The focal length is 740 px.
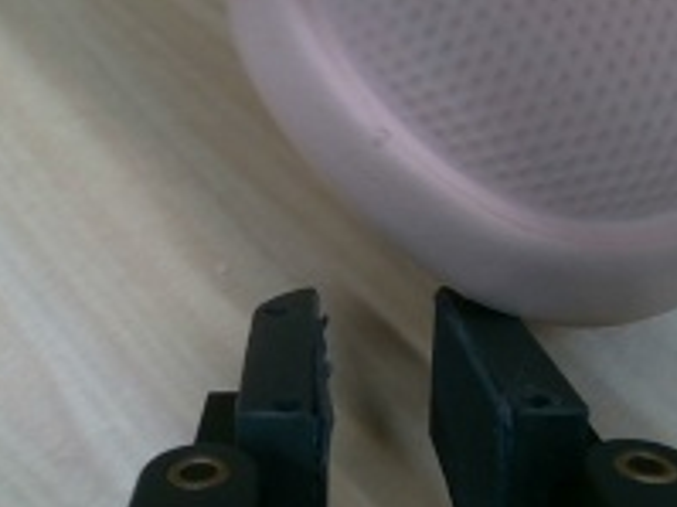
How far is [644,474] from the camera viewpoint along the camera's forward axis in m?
0.07

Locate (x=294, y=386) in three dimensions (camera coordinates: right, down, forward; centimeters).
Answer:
(-0.5, 1.4, 7.5)

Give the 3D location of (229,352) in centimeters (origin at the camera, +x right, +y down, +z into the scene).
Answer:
(-1.8, 1.6, 12.2)

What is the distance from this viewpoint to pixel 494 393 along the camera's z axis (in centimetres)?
7.4

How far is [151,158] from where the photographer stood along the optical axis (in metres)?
0.13

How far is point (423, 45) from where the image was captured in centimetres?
7.2

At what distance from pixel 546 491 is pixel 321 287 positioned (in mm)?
61

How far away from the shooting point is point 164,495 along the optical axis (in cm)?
6.4

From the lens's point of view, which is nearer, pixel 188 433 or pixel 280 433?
pixel 280 433

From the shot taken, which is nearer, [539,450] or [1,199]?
[539,450]

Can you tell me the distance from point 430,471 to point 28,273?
0.07 m

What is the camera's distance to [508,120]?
0.263 feet

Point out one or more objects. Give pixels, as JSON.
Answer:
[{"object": "slipper", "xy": [620, 110]}]

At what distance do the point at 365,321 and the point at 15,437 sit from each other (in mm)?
61

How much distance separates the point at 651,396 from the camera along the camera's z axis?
0.403 ft

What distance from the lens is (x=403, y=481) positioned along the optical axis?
0.12 meters

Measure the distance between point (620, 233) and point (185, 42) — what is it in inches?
3.32
